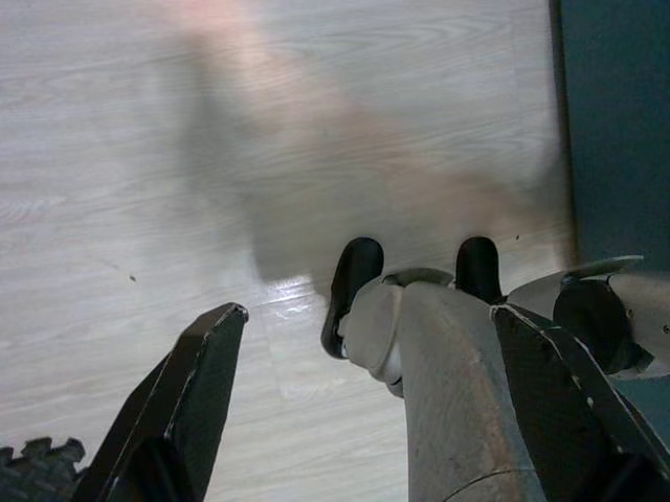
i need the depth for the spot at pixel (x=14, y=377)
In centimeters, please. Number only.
62.0
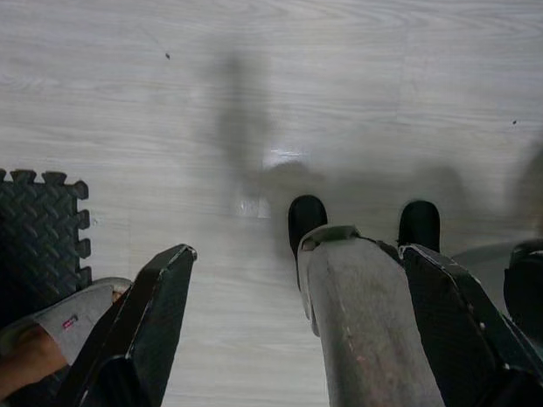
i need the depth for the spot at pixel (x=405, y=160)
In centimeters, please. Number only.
64.1
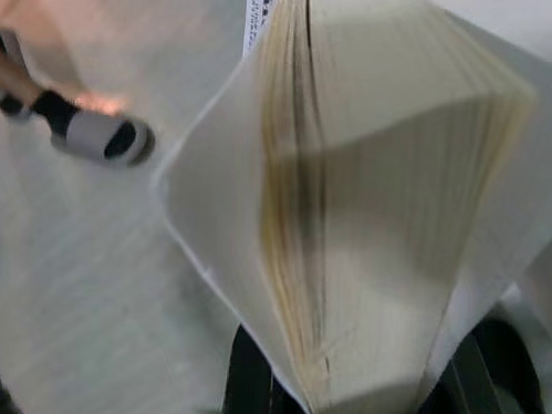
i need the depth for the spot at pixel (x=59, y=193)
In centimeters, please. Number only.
97.3
